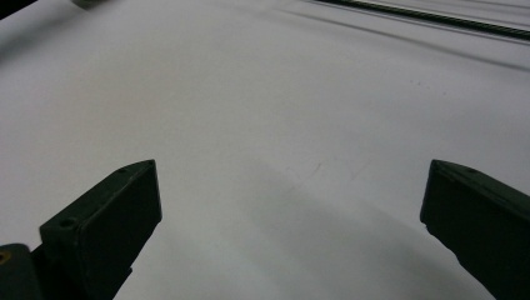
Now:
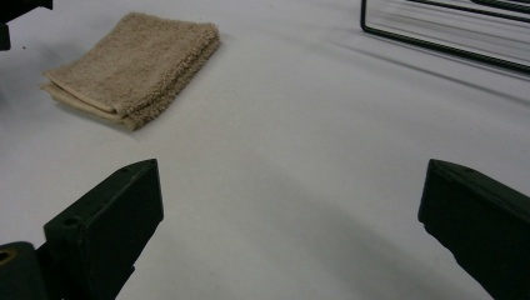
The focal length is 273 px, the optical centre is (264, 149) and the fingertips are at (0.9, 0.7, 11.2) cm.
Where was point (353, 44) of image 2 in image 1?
[296, 9]
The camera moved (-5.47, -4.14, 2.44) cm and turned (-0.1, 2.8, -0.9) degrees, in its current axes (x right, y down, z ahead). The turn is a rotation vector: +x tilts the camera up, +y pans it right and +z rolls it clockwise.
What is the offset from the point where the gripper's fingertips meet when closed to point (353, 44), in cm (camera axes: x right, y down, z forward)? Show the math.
In image 1: (296, 9)
Lens distortion: small
Without the rotation = (296, 9) rotated by (0.1, -2.8, 0.9) degrees = (285, 9)
Disparity in x = 285 - 353 = -68 px
Pixels from centre = 285 - 264 = 21 px
Depth = (focal length * move right - pixels from centre * move ahead) / disparity = (273 * (-5.47) - 21 * 2.44) / (-68) = (-1493.31 - 51.24) / (-68) = -1544.55 / (-68) = 22.7 cm
Right of the camera = (x - centre x) * depth / focal length = (353 - 264) * 22.7 / 273 = 7.4 cm
Down from the camera = (y - centre y) * depth / focal length = (44 - 149) * 22.7 / 273 = -8.7 cm
From the fingertips = (right, down, depth) - fingertips = (7.4, -8.7, 22.7) - (0.9, 0.7, 11.2) = (6.5, -9.4, 11.5) cm
Between the fingers? no
